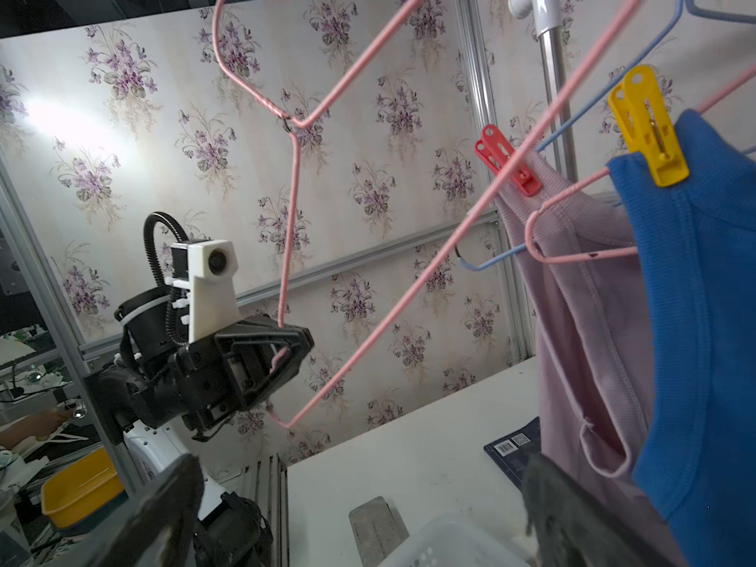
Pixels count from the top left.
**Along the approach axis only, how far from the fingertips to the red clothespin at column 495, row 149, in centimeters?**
18.5

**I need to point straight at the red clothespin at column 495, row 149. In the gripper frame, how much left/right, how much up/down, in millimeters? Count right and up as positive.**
(+95, +67)

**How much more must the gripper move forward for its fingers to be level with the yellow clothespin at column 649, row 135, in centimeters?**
11.3

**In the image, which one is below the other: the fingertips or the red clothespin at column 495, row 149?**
the fingertips

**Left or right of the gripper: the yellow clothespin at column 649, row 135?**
right

